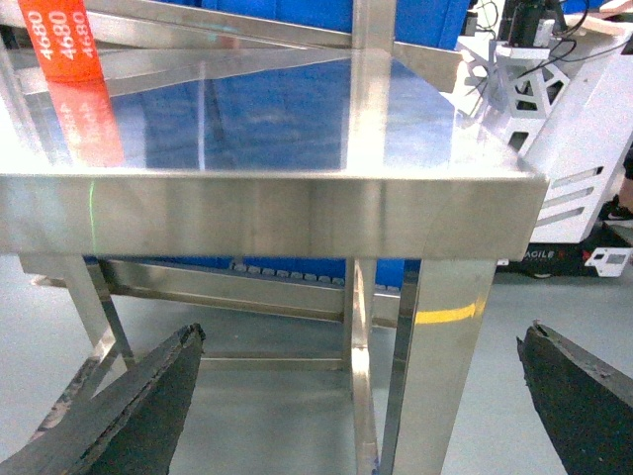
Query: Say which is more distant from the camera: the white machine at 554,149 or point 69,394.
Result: the white machine at 554,149
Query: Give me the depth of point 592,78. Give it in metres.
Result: 1.145 metres
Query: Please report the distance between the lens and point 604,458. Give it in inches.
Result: 2.9 inches
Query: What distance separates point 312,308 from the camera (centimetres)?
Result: 99.6 centimetres
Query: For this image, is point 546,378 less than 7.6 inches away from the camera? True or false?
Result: true
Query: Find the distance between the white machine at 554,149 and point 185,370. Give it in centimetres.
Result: 143.3 centimetres
